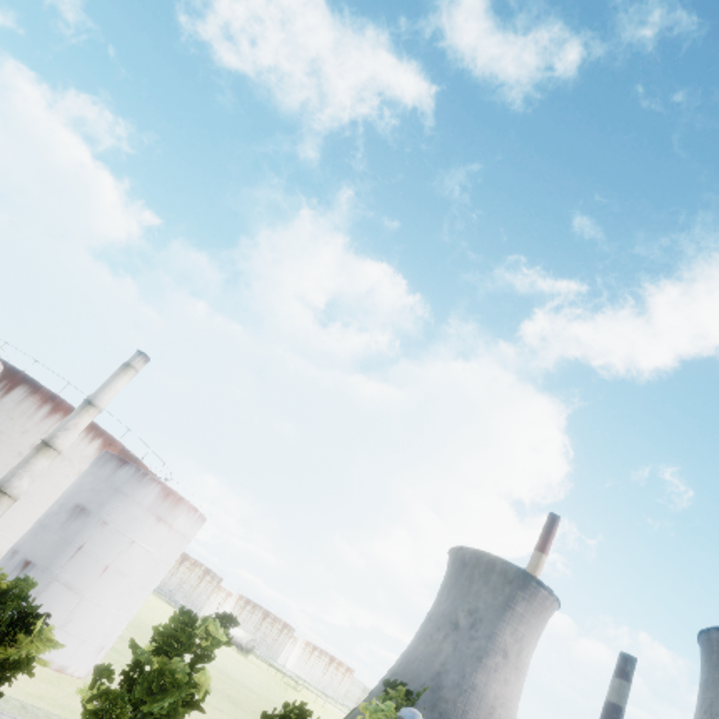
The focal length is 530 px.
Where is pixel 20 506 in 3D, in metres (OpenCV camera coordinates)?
(-46.31, 21.04, 78.56)

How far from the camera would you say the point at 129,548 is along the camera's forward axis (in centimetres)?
5188

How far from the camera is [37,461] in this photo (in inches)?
1887

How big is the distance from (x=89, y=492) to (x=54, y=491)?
33.8 metres

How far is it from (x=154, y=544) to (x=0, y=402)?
4233cm

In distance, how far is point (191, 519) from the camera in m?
56.3

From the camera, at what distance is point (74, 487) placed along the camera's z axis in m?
54.8

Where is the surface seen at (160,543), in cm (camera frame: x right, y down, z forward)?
(-1908, 1845, 5390)

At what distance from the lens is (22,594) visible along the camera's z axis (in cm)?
2555

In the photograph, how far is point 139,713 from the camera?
2419 cm

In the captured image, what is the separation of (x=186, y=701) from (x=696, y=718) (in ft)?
269

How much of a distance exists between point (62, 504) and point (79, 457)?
3282cm

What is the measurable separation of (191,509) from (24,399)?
40787 millimetres

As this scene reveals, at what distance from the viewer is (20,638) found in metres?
22.3

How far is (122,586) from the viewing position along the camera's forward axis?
2022 inches

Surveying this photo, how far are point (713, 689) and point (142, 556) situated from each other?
257 ft

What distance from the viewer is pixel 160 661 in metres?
23.5

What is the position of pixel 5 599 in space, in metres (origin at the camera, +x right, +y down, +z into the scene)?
(-14.79, 10.39, 23.83)
